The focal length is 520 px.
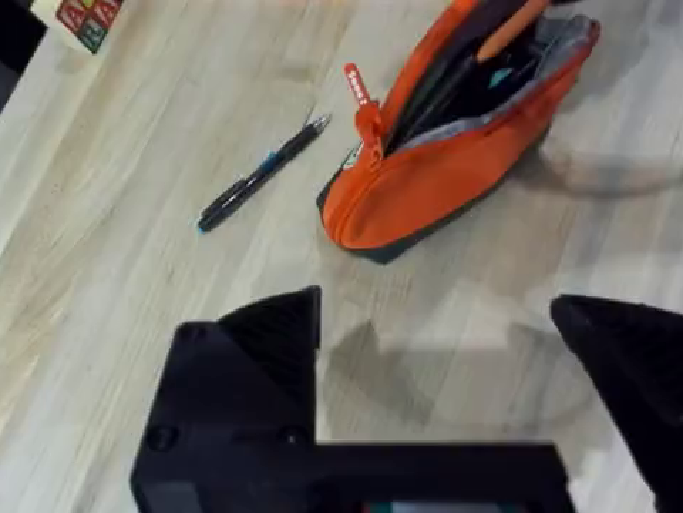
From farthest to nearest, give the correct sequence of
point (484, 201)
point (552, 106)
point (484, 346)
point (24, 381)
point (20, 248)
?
point (20, 248)
point (24, 381)
point (484, 201)
point (484, 346)
point (552, 106)

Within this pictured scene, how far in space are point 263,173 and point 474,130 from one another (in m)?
0.184

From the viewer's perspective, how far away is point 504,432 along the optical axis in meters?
0.355

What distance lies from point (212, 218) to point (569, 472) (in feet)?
1.052

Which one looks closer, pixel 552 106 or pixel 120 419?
pixel 552 106

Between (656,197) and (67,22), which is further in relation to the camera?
(67,22)

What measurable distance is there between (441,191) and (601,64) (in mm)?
183

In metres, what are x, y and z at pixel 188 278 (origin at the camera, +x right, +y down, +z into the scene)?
(-0.128, 0.018, 0.428)

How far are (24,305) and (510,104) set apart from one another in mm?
428

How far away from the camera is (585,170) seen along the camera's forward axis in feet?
1.290

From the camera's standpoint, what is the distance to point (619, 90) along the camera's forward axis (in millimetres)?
405

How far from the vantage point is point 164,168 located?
0.460 metres

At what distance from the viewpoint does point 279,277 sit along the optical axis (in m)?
0.413

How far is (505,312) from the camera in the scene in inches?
14.79

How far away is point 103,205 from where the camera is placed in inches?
18.21

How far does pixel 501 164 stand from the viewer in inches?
13.83

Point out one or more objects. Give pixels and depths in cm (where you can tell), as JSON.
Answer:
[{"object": "black pen", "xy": [263, 171], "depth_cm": 43.3}, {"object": "orange pen", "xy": [512, 30]}]

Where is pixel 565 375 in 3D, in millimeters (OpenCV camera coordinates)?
(152, 81, 358)
